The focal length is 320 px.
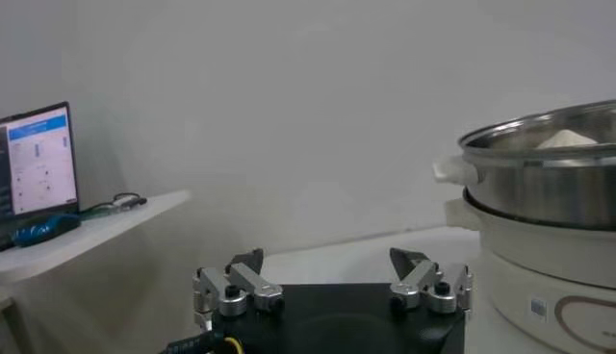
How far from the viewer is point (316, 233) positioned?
2.481 feet

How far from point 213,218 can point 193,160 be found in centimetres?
15.2

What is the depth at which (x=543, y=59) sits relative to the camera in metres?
0.60

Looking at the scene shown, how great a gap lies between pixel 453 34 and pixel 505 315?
517 mm

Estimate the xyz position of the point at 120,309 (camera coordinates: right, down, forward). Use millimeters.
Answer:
(-543, 369, 894)

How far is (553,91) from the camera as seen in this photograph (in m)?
0.61

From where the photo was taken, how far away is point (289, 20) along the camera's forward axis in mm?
665

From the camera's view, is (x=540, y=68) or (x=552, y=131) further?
(x=540, y=68)

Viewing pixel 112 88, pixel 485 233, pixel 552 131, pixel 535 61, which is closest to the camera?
pixel 485 233

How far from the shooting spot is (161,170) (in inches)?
30.81

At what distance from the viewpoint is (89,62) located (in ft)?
2.47

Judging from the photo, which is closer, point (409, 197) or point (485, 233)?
point (485, 233)

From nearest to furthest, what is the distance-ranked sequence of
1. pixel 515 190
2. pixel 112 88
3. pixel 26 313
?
pixel 515 190 < pixel 112 88 < pixel 26 313

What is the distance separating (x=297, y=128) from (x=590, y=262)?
54.9cm

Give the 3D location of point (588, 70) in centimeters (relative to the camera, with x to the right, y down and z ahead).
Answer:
(52.7, -20.7, 59.5)

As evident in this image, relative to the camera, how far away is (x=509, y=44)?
60.9 cm

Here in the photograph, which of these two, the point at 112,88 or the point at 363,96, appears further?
the point at 112,88

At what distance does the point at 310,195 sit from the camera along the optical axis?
739 mm

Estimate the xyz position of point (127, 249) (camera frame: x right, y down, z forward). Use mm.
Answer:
(-496, 188, 848)

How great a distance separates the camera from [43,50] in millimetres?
766

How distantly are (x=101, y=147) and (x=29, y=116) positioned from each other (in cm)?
15.2

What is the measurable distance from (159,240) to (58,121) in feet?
1.18

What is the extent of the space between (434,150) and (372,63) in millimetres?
227
